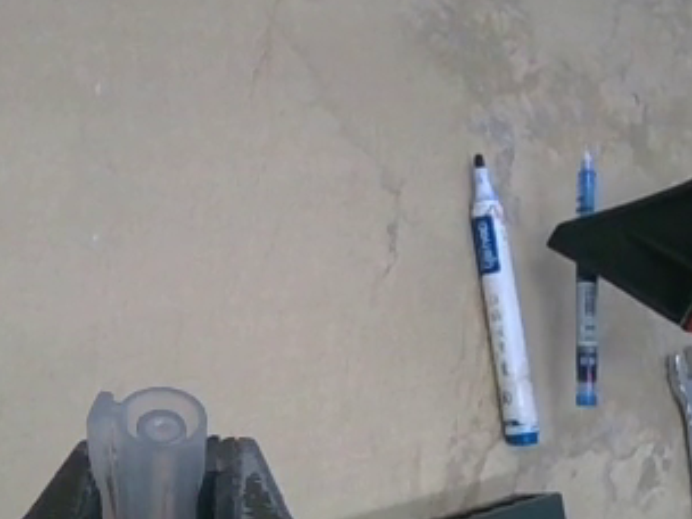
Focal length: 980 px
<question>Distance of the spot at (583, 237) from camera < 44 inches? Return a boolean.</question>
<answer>true</answer>
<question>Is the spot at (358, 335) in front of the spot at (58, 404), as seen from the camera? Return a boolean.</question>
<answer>false</answer>
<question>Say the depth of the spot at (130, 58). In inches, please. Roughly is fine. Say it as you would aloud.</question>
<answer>fourteen inches</answer>
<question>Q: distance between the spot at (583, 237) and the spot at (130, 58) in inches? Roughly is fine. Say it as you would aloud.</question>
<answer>nine inches</answer>
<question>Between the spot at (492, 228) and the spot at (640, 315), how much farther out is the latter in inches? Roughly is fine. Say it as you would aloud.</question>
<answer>four inches</answer>
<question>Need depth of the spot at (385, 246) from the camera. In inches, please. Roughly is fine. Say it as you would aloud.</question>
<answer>seventeen inches</answer>
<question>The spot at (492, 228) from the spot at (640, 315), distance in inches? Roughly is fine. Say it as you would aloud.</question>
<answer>five inches</answer>
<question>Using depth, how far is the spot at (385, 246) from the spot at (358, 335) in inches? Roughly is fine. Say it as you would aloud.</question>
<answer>two inches</answer>
